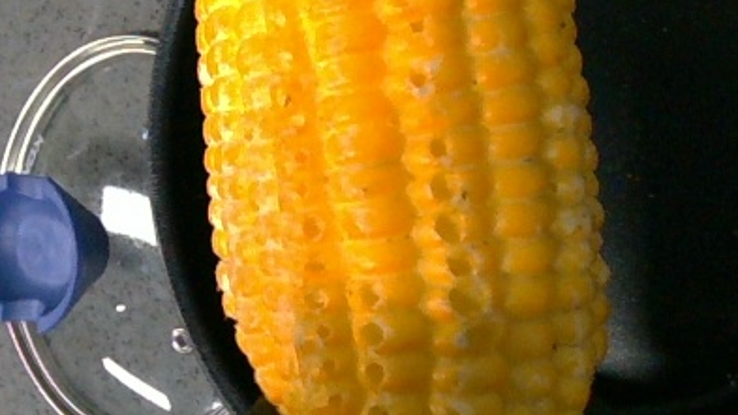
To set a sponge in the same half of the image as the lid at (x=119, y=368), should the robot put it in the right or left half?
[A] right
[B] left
[B] left
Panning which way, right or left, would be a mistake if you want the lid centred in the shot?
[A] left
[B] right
[B] right
